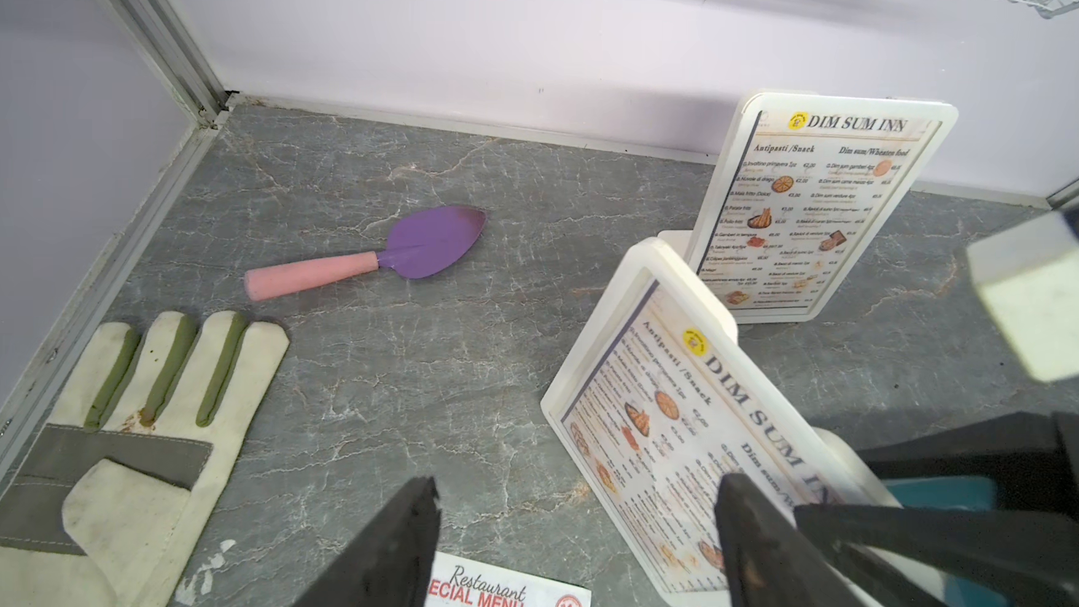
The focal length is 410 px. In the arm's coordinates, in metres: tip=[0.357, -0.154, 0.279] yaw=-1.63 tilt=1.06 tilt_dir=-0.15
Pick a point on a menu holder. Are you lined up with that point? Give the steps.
Menu holder: at (819, 165)
Going straight down, the gripper lands at: (515, 539)
Error right in the picture ≈ 0.207 m
Error up in the picture ≈ 0.224 m
Picture right, in the arm's axes = (cos(yaw), sin(yaw)) = (cos(-1.63), sin(-1.63)) = (-0.059, -0.998)
Picture up, in the arm's axes = (-sin(yaw), cos(yaw)) = (0.998, -0.059)
Move = error right × picture right + error up × picture up = 0.207 × (-0.059, -0.998) + 0.224 × (0.998, -0.059) = (0.211, -0.220) m
Goal = tip + move = (0.357, -0.154) + (0.211, -0.220) = (0.568, -0.374) m
Distance to move = √(0.211² + (-0.220)²) = 0.305 m
Lined up (within 0.02 m)? 0.305 ≥ 0.02, so no
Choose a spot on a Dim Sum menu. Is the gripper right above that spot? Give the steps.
Dim Sum menu: at (664, 421)
Going straight down, the gripper lands at: (515, 539)
Error right in the picture ≈ 0.078 m
Error up in the picture ≈ 0.053 m
Picture right, in the arm's axes = (cos(yaw), sin(yaw)) = (cos(-1.63), sin(-1.63)) = (-0.059, -0.998)
Picture up, in the arm's axes = (-sin(yaw), cos(yaw)) = (0.998, -0.059)
Move = error right × picture right + error up × picture up = 0.078 × (-0.059, -0.998) + 0.053 × (0.998, -0.059) = (0.048, -0.081) m
Goal = tip + move = (0.357, -0.154) + (0.048, -0.081) = (0.405, -0.235) m
Distance to move = √(0.048² + (-0.081)²) = 0.094 m
Lined up (within 0.02 m)? 0.094 ≥ 0.02, so no
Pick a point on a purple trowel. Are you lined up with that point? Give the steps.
Purple trowel: at (430, 239)
Going straight down, the gripper lands at: (515, 539)
Error right in the picture ≈ -0.105 m
Error up in the picture ≈ 0.244 m
Picture right, in the arm's axes = (cos(yaw), sin(yaw)) = (cos(-1.63), sin(-1.63)) = (-0.059, -0.998)
Picture up, in the arm's axes = (-sin(yaw), cos(yaw)) = (0.998, -0.059)
Move = error right × picture right + error up × picture up = -0.105 × (-0.059, -0.998) + 0.244 × (0.998, -0.059) = (0.250, 0.090) m
Goal = tip + move = (0.357, -0.154) + (0.250, 0.090) = (0.607, -0.064) m
Distance to move = √(0.250² + 0.090²) = 0.266 m
Lined up (within 0.02 m)? 0.266 ≥ 0.02, so no
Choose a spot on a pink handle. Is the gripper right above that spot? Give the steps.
Pink handle: at (303, 275)
Going straight down, the gripper lands at: (515, 539)
Error right in the picture ≈ -0.202 m
Error up in the picture ≈ 0.185 m
Picture right, in the arm's axes = (cos(yaw), sin(yaw)) = (cos(-1.63), sin(-1.63)) = (-0.059, -0.998)
Picture up, in the arm's axes = (-sin(yaw), cos(yaw)) = (0.998, -0.059)
Move = error right × picture right + error up × picture up = -0.202 × (-0.059, -0.998) + 0.185 × (0.998, -0.059) = (0.197, 0.191) m
Goal = tip + move = (0.357, -0.154) + (0.197, 0.191) = (0.554, 0.037) m
Distance to move = √(0.197² + 0.191²) = 0.274 m
Lined up (within 0.02 m)? 0.274 ≥ 0.02, so no
